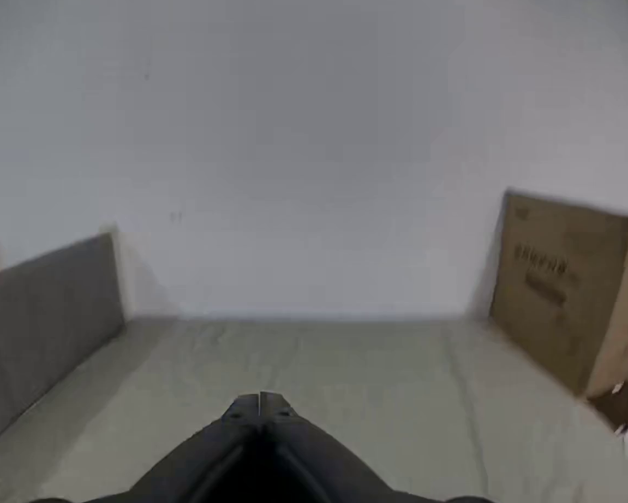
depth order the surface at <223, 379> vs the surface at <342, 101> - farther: surface at <342, 101>
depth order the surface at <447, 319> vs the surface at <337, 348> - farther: surface at <447, 319>
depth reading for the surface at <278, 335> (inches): 40.3
